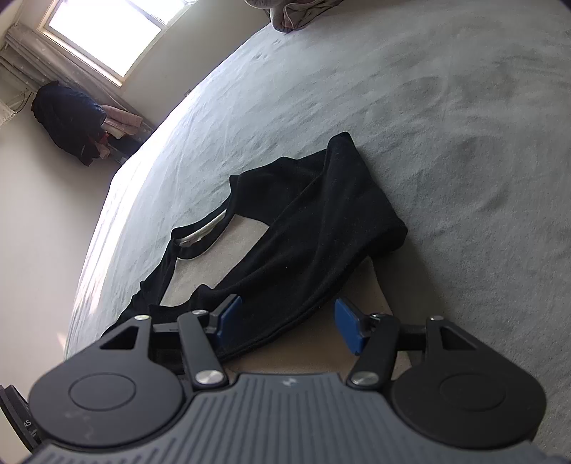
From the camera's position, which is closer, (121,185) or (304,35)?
(304,35)

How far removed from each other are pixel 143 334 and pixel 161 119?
8.974ft

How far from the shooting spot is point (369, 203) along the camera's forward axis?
17.1 centimetres

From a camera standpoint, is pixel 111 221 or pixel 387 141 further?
pixel 111 221

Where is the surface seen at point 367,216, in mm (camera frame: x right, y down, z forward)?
(51, -13, 165)

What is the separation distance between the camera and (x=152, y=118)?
86.19 inches

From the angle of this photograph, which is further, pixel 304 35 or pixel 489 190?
pixel 304 35

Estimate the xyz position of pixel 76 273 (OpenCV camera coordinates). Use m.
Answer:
(-1.631, 0.281, 1.560)

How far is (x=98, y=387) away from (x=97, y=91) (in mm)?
2812

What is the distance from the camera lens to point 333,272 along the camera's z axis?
16.4 cm

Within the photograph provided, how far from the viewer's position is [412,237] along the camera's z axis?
181mm

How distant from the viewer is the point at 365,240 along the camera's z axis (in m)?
0.153

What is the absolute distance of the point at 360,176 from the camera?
21.2 cm

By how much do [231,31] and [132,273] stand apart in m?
2.185

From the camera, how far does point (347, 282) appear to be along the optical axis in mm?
168

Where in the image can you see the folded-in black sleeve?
(322,221)

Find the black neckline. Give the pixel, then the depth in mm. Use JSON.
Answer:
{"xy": [200, 240], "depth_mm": 361}

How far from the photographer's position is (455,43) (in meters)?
0.220

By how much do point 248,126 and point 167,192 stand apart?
0.278m
